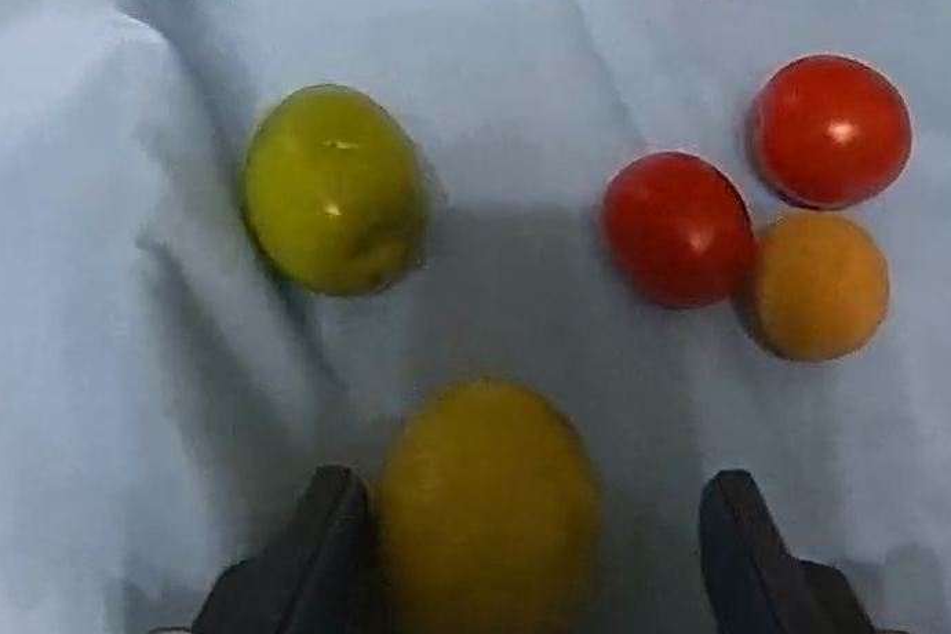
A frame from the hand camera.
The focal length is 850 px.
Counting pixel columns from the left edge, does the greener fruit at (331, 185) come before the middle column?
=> yes
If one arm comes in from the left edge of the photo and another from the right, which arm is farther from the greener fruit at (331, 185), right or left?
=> right
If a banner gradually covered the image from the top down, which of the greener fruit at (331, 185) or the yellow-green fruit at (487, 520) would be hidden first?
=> the greener fruit
